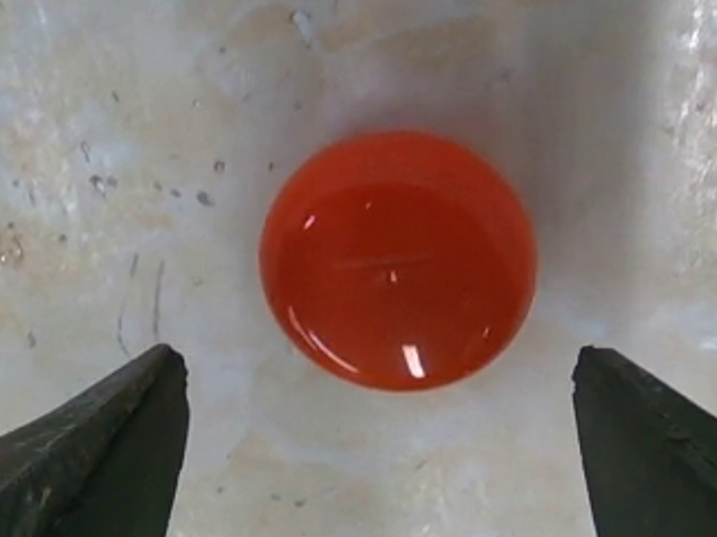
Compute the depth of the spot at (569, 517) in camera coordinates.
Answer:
19.4 cm
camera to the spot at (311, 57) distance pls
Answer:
15.5 cm
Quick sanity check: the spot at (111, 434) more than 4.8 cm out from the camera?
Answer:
yes
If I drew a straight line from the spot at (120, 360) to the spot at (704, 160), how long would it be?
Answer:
12.5 cm
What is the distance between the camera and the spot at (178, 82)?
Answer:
16.1 cm
